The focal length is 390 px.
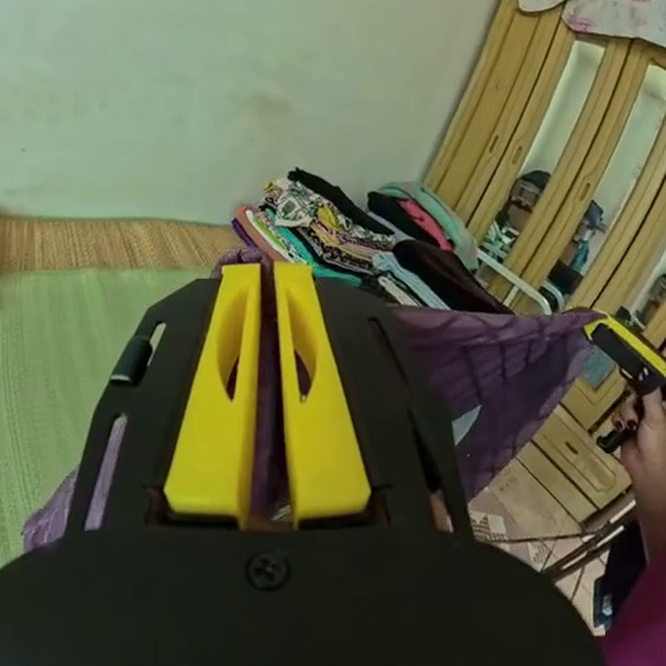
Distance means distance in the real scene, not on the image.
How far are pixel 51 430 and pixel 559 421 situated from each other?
210.2 centimetres

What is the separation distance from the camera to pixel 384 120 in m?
1.657

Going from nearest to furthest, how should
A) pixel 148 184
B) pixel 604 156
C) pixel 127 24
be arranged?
pixel 127 24 → pixel 148 184 → pixel 604 156

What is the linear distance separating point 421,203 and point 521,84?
922 mm

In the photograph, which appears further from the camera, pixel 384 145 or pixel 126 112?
pixel 384 145

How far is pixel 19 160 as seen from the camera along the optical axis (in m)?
0.784

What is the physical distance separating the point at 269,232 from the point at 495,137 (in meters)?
1.395

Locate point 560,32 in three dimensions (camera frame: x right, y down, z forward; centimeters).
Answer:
(123.6, -143.2, 140.9)

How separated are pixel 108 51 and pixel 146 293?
0.700 metres

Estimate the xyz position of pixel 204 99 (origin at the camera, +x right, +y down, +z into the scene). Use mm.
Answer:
(-400, -749, 1054)

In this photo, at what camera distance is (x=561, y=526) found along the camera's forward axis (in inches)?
68.45

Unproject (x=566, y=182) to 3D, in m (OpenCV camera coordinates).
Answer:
(1.187, -0.691, 1.664)

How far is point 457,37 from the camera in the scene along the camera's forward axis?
157.9 cm

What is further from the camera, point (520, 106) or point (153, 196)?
point (520, 106)

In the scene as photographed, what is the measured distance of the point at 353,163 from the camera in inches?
67.32

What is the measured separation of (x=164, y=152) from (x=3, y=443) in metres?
0.998

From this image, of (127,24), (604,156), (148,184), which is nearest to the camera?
(127,24)

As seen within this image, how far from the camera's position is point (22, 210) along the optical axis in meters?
0.881

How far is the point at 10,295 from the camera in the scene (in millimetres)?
687

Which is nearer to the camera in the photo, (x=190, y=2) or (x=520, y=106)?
(x=190, y=2)

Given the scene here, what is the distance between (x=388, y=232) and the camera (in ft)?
4.373

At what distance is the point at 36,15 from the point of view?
22.00 inches

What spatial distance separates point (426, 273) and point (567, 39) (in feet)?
5.169
